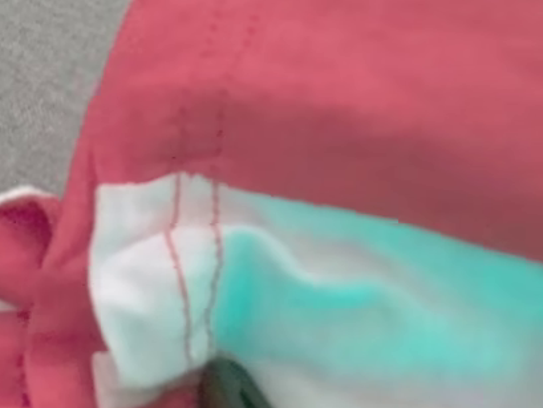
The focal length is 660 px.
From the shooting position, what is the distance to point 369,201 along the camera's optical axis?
86mm

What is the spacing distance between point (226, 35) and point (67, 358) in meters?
0.048

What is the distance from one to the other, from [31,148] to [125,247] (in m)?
0.049

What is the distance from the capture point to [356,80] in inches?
3.47

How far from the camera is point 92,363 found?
8.7 cm

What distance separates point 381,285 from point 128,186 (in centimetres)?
3.4

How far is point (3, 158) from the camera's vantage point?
0.389 feet

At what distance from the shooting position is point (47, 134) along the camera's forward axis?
126mm

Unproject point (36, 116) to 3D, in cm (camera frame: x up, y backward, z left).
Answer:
(1.9, -12.9, 4.6)

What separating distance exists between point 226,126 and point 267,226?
13 mm

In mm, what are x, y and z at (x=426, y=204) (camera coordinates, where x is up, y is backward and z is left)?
(0, -86, -17)

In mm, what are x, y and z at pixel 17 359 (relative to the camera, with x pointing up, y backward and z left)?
(-21, -86, 35)

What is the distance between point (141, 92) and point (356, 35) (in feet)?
0.091

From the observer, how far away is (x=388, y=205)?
0.281 feet

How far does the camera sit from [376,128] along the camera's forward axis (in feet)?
0.279

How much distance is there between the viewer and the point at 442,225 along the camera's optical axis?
0.282 feet

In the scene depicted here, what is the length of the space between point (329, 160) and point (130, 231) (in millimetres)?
25

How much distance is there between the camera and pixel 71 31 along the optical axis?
0.501ft
